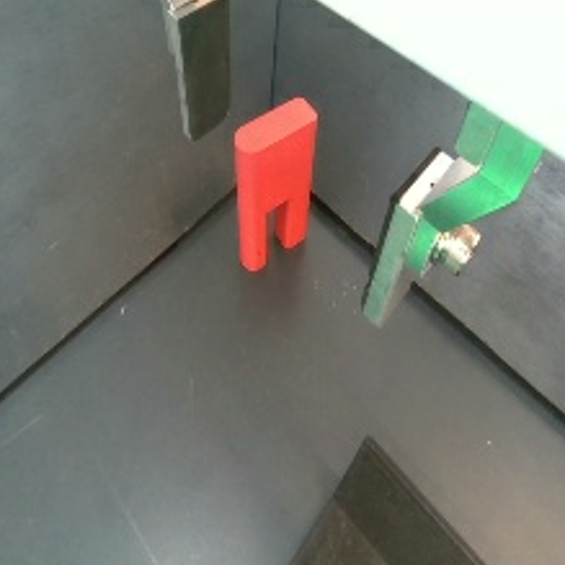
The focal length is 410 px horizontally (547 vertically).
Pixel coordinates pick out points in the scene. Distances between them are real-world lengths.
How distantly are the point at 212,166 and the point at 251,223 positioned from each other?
0.085m

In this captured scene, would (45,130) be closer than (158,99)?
Yes

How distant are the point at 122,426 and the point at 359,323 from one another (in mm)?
194

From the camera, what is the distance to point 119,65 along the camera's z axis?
0.323 metres

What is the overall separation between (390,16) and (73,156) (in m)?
0.299

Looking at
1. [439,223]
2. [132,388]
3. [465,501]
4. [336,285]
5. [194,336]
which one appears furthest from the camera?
[336,285]

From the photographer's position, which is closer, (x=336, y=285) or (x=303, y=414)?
(x=303, y=414)

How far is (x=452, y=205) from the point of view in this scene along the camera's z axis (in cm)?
10.3

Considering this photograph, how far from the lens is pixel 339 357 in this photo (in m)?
0.321

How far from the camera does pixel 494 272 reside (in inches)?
12.43

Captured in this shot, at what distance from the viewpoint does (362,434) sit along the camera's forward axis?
0.294 metres

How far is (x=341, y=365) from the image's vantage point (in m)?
0.318

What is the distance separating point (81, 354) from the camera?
0.312 meters

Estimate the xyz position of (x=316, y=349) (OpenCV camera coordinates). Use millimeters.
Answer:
(26, 40, 324)

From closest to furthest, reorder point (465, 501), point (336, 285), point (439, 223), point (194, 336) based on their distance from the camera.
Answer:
1. point (439, 223)
2. point (465, 501)
3. point (194, 336)
4. point (336, 285)

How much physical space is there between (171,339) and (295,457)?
120 millimetres

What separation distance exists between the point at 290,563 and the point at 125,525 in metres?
0.109

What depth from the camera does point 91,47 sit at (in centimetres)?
31.0

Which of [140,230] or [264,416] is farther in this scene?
[140,230]

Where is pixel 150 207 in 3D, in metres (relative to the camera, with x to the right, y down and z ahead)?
(-0.114, -0.048, 0.343)

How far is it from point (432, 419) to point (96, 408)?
0.248 meters

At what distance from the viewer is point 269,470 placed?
28.0 centimetres

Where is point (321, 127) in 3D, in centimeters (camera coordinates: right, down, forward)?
(3.6, -11.0, 38.4)
